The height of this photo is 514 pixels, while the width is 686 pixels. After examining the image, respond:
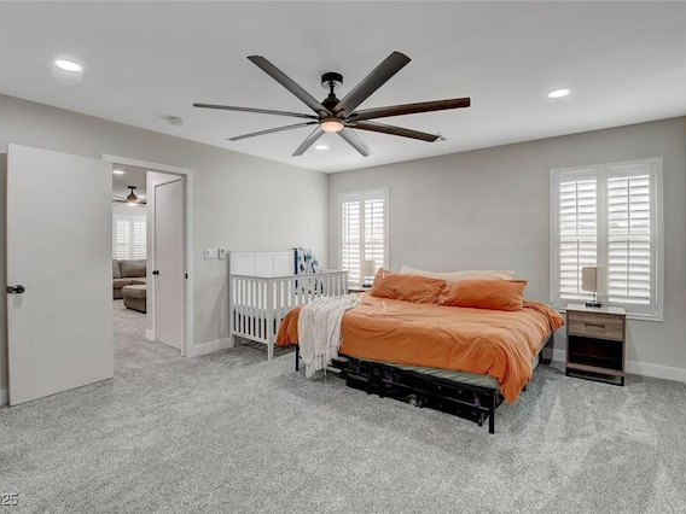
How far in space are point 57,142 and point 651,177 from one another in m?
5.78

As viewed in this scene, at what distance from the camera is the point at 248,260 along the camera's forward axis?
16.4 ft

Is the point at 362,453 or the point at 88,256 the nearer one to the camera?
the point at 362,453

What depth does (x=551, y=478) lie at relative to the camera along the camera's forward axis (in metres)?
2.05

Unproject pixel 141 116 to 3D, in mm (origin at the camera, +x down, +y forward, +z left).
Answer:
(-1386, 3507, 1981)

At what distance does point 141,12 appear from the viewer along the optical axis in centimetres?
195

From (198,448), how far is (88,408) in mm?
1269

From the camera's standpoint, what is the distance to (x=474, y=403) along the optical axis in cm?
275

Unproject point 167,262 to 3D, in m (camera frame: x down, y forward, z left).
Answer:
(0.07, 4.75, 2.34)

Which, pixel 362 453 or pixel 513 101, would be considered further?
pixel 513 101

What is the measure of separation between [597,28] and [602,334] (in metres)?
2.75

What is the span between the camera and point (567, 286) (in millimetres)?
4159

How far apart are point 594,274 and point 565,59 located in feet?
7.26

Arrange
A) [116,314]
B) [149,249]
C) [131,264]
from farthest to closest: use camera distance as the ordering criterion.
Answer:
[131,264], [116,314], [149,249]

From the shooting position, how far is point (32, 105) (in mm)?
3116

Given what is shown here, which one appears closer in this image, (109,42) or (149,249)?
(109,42)

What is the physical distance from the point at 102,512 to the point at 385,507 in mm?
1410

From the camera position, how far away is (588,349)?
3954 millimetres

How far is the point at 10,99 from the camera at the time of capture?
300 centimetres

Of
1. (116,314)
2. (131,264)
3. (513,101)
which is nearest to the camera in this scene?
(513,101)

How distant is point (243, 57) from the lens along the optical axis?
243cm

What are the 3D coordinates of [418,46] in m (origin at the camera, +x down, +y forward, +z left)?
(-1.35, 2.32, -0.48)

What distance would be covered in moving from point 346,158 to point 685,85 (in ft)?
11.6
